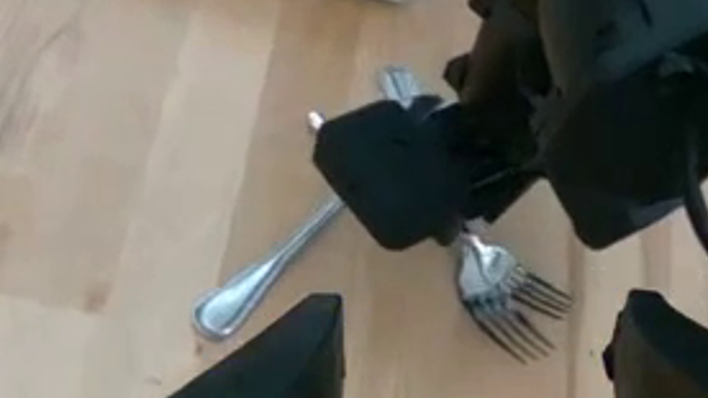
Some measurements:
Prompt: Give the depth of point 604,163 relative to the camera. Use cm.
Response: ~25 centimetres

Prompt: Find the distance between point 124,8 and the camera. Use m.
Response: ~0.45 metres

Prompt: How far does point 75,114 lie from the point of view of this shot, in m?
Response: ~0.42 metres

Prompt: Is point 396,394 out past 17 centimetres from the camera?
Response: yes

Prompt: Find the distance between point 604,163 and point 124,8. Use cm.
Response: ~30 centimetres

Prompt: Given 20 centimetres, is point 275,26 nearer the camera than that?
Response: no

